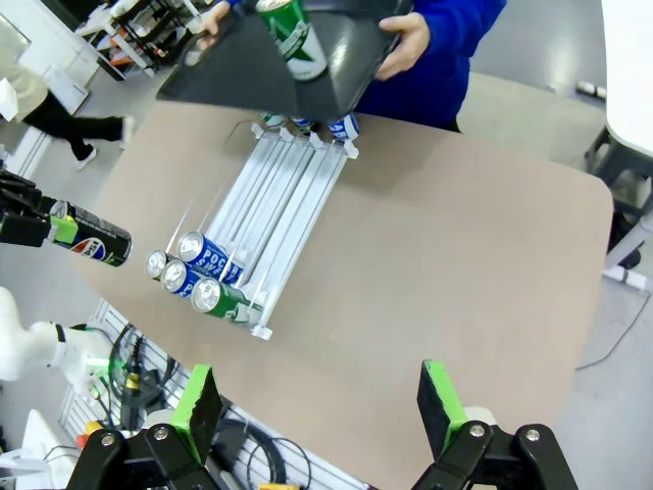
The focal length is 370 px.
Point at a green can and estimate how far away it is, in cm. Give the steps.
Location: (214, 298)
Edge pixels: (217, 315), (225, 285)
Span in the image = √((225 - 217)² + (315 - 285)²) = 31 px
Actual span ≈ 4.6 cm
Distance from the camera = focal length · actual span / span in the image = 370 · 4.6 / 31 = 54.9 cm
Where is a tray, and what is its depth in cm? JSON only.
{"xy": [266, 89], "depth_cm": 50.1}
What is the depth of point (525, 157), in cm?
56.1
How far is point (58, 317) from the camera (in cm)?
212.8
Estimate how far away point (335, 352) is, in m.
0.57
